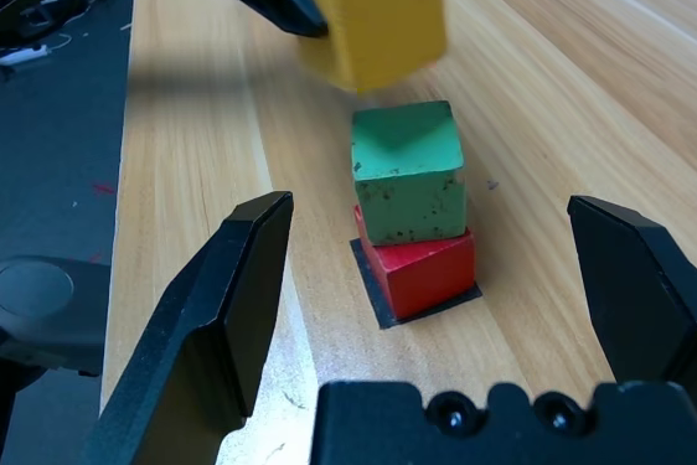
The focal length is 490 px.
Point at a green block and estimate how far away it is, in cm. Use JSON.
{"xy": [406, 146], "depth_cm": 18.2}
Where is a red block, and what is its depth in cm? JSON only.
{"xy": [419, 274], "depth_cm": 20.2}
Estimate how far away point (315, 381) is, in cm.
20.5
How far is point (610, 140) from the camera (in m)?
0.282
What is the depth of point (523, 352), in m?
0.203
